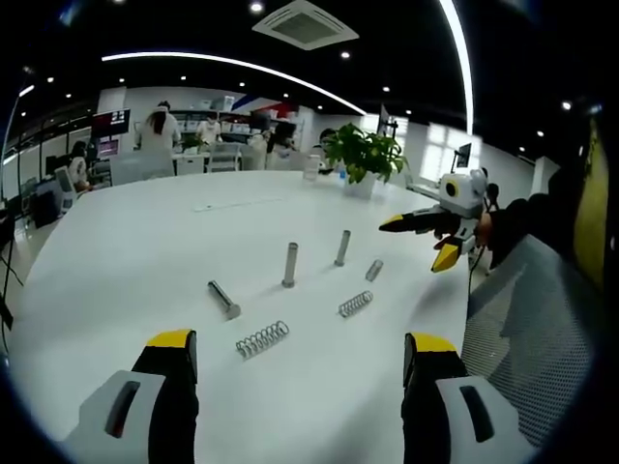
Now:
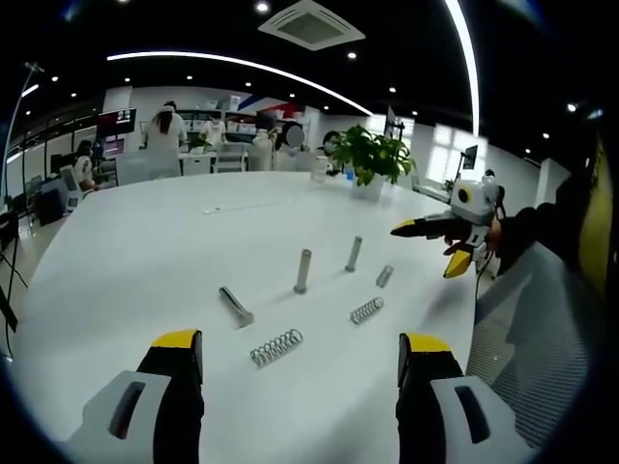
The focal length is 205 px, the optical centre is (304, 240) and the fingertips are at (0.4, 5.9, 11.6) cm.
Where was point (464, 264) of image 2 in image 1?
[452, 257]
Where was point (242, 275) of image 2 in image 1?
[232, 270]
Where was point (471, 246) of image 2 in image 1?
[460, 240]
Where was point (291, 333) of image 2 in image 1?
[277, 324]
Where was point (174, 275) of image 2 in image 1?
[165, 271]
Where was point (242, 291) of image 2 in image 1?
[230, 284]
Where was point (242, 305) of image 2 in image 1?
[229, 298]
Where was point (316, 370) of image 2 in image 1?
[303, 362]
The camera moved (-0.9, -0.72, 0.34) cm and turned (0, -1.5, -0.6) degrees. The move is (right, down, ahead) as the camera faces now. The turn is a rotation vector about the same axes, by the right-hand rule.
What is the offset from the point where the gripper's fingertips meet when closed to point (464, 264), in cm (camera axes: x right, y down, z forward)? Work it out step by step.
In image 1: (452, 257)
Lens distortion: too large to triangulate
Depth ≈ 21.0 cm
Right of the camera ≈ 21.2 cm
Down from the camera ≈ 3.2 cm
From the fingertips = (right, down, depth) − fingertips = (21.2, 3.2, 21.0) − (0.4, 5.9, 11.6) = (20.8, -2.7, 9.4) cm
Would closing now pinch that exact spot? no
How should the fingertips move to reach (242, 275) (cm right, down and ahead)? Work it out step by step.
In image 1: (232, 270)
Lens distortion: small
With the camera's turn undone = (232, 270) rotated by (0, 1.5, 0.6) degrees = (238, 269)
Disparity in y = 269 − 275 = -6 px, too small to triangulate
Depth ≈ 27.2 cm
Right of the camera ≈ -8.7 cm
Down from the camera ≈ 4.8 cm
From the fingertips = (right, down, depth) − fingertips = (-8.7, 4.8, 27.2) − (0.4, 5.9, 11.6) = (-9.1, -1.1, 15.6) cm
Would closing now pinch that exact spot? no
